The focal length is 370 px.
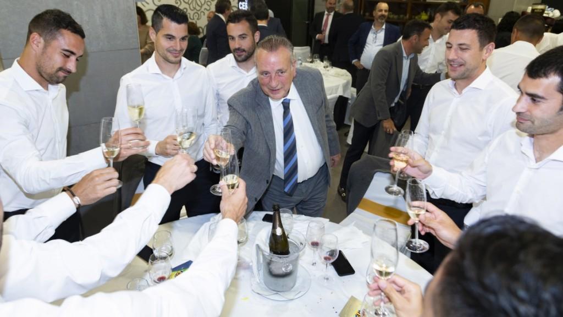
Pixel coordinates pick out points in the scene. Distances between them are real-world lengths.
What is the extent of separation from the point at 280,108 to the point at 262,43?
0.45m

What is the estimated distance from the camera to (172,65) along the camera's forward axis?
9.38ft

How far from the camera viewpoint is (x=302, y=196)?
2732mm

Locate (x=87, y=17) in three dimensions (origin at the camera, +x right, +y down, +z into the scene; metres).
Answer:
(-1.59, -1.16, 3.01)

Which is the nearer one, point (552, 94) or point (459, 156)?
point (552, 94)

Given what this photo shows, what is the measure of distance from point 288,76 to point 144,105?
1019 mm

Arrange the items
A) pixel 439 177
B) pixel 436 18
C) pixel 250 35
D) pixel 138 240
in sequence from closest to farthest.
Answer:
pixel 138 240 → pixel 439 177 → pixel 250 35 → pixel 436 18

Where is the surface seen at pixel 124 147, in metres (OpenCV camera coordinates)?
(-0.91, -0.07, 2.13)

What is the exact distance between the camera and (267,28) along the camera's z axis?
18.5 feet

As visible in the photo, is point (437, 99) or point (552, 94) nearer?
point (552, 94)

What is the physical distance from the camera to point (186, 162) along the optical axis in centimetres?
165

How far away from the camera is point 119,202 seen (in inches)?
123

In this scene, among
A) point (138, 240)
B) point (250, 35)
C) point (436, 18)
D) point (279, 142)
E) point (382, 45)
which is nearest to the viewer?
point (138, 240)

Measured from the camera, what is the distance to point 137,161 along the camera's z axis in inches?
126

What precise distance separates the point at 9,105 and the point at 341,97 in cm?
503

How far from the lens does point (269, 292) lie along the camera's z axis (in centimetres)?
159

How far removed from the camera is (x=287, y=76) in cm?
242

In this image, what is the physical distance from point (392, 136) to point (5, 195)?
12.2 feet

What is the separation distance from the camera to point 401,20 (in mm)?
9484

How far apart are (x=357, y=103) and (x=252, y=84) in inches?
88.5

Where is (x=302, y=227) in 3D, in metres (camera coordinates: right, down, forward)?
(0.12, 0.39, 2.08)

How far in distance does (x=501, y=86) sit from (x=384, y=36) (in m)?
4.13

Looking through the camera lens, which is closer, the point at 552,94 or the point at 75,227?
the point at 552,94
